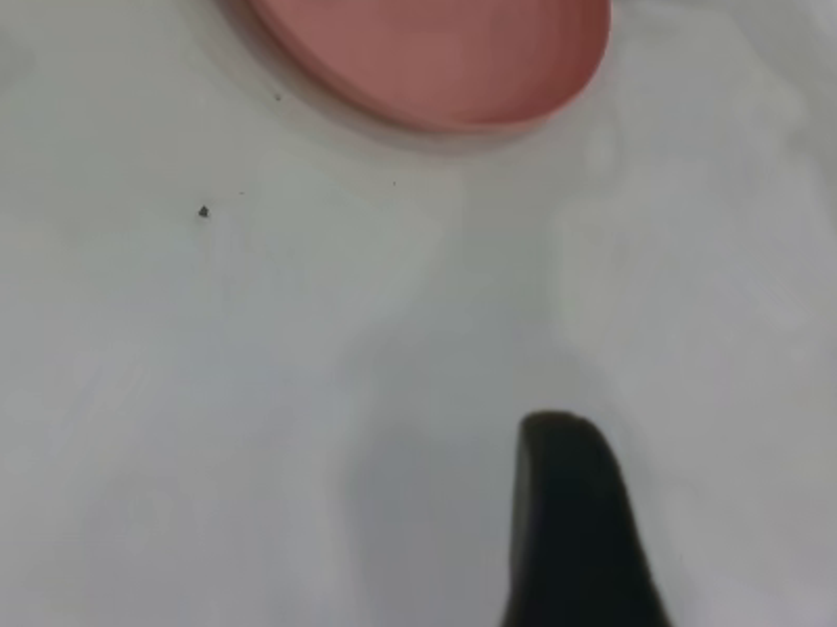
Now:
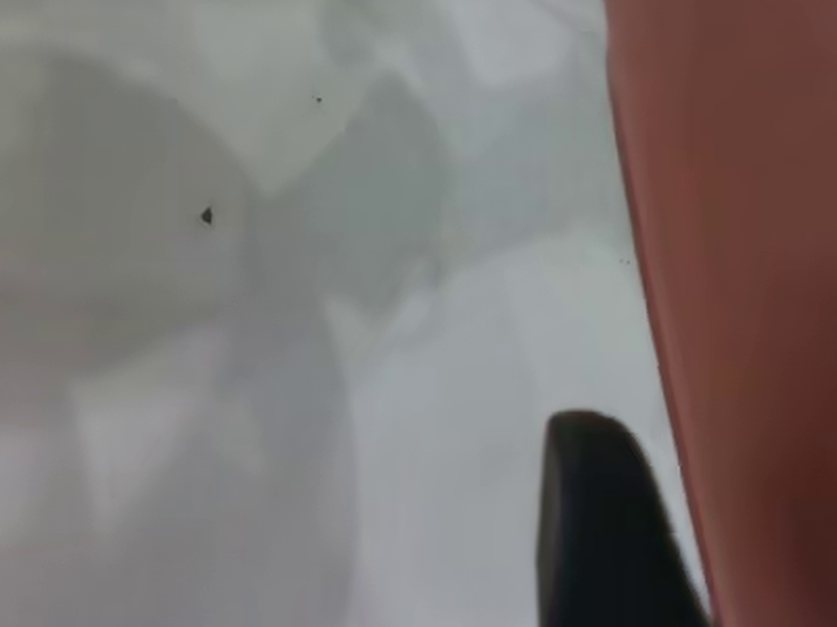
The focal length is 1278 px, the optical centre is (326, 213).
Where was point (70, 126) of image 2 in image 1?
[74, 185]
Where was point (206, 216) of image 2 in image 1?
[199, 212]
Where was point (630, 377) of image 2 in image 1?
[657, 229]
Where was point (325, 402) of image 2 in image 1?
[348, 322]
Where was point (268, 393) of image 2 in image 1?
[295, 328]
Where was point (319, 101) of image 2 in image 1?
[279, 102]
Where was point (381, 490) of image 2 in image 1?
[420, 375]
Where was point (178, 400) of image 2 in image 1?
[218, 351]
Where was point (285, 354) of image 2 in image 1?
[302, 296]
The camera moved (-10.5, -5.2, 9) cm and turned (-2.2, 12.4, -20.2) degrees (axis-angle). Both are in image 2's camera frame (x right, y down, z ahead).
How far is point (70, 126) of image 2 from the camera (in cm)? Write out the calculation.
Match in image 1: (74, 185)
Lens distortion: small
With the camera's turn undone = (74, 185) rotated by (2.2, -12.4, 20.2) degrees = (-190, -9)
Shift in x = -190 - 70 = -260 px
Pixels from centre = -190 - 326 = -516 px
Depth = (focal length * move right - pixels from centre * move ahead) / shift = (1278 * (-10.5) - (-516) * 9) / (-260) = (-13419 - (-4644)) / (-260) = -8775 / (-260) = 33.8 cm
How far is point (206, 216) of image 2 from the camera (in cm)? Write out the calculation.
Match in image 1: (199, 212)
Lens distortion: small
With the camera's turn undone = (199, 212) rotated by (2.2, -12.4, 20.2) degrees = (-68, 67)
Shift in x = -68 - 206 = -274 px
Pixels from centre = -68 - 326 = -394 px
Depth = (focal length * move right - pixels from centre * move ahead) / shift = (1278 * (-10.5) - (-394) * 9) / (-274) = (-13419 - (-3546)) / (-274) = -9873 / (-274) = 36.0 cm
